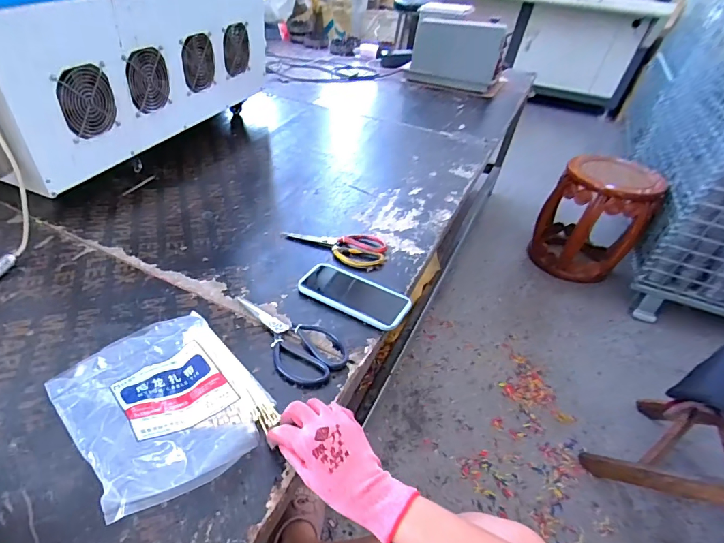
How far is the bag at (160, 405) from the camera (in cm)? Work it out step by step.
Edges: (77, 450), (250, 372)
Real size across the line of sight: about 21.8 cm
Size in pixels = sqrt((250 - 77)^2 + (450 - 372)^2) = 190 px
Focal length: about 410 px
Depth = focal length * real size / size in pixels = 410 * 21.8 / 190 = 47.0 cm
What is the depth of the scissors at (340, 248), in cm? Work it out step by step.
Edges: (285, 238), (384, 241)
Real size across the line of sight: about 18.4 cm
Size in pixels = sqrt((384 - 285)^2 + (241 - 238)^2) = 99 px
Depth = focal length * real size / size in pixels = 410 * 18.4 / 99 = 76.2 cm
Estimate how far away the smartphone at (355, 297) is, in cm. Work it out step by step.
Edges: (306, 273), (403, 318)
Real size across the line of sight: about 16.9 cm
Size in pixels = sqrt((403 - 306)^2 + (318 - 273)^2) = 107 px
Depth = focal length * real size / size in pixels = 410 * 16.9 / 107 = 64.8 cm
